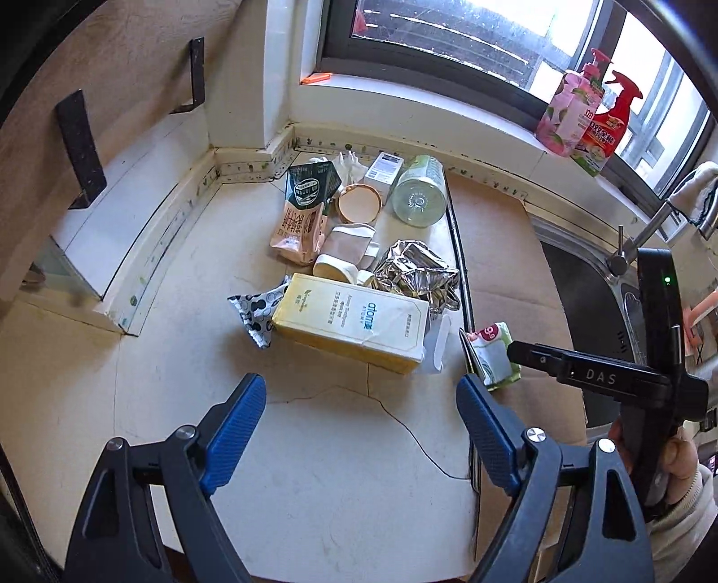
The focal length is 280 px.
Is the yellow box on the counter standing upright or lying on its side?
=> The yellow box is lying on its side.
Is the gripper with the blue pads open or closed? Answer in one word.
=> Open
How far into the scene is the yellow carton at [354, 324], counting from the camera?
=> About 20.3 centimetres.
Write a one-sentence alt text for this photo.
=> A gripper with blue pads faces a pile of empty packaging on a pale counter beside a kitchen sink, while a hand holds a black device at the right.
How much distance lies between the green-and-white wrapper at [491, 354] and the surface at [197, 489], point to point?
=> It's about 24.7 centimetres.
